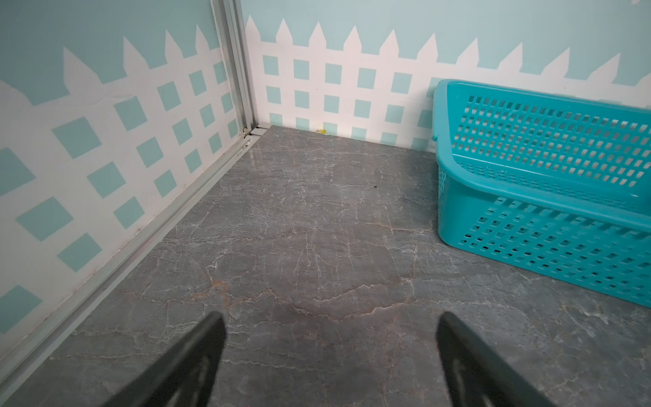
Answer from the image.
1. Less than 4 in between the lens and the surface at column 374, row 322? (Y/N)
N
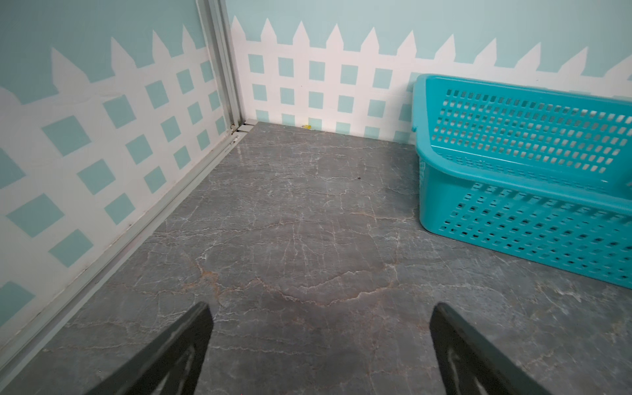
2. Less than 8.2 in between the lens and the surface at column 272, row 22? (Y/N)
N
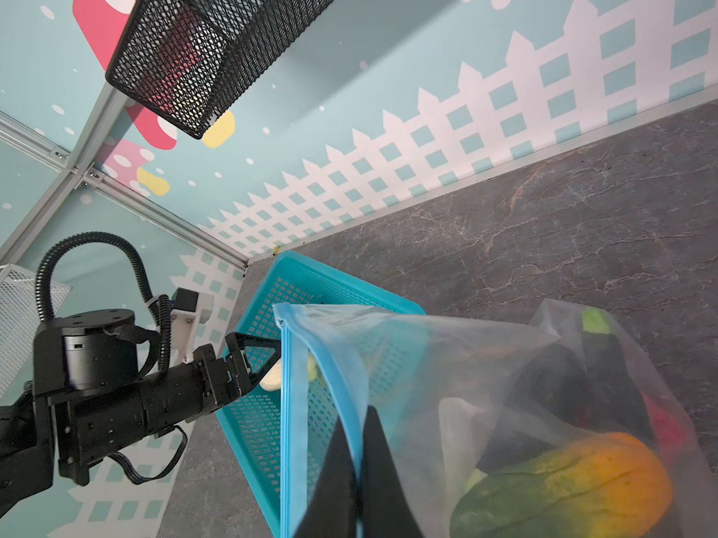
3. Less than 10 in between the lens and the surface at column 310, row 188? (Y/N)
N
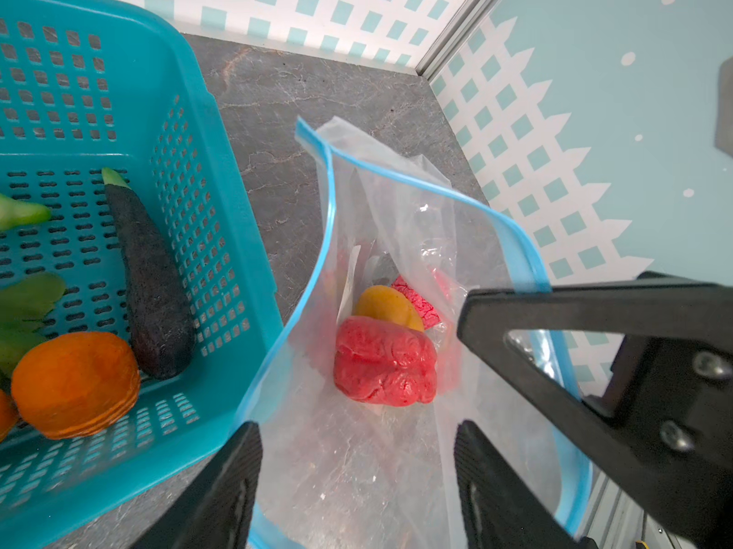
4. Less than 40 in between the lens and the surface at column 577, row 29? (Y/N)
Y
